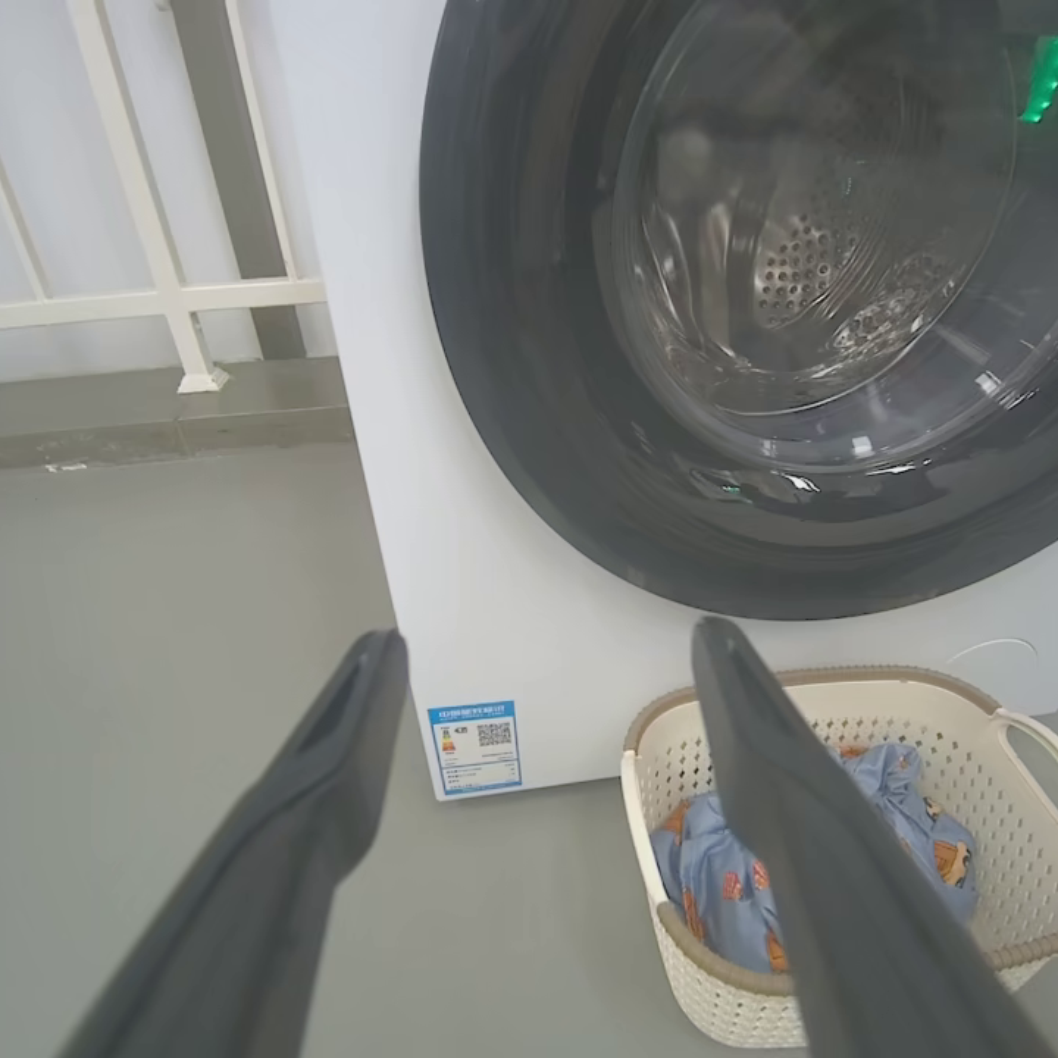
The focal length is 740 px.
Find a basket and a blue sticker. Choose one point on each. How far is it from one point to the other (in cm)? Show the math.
Basket: at (1044, 861), depth: about 45.3 cm
Blue sticker: at (475, 729), depth: about 53.9 cm
Offset in the image plane: about 37.1 cm
Depth offset = 53.9 - 45.3 = 8.6 cm
Distance = sqrt(offset in the image plane^2 + depth offset^2) = sqrt(37.1^2 + 8.6^2) = 38.1 cm
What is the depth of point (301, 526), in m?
0.941
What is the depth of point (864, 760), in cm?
53.5
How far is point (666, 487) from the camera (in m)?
0.416
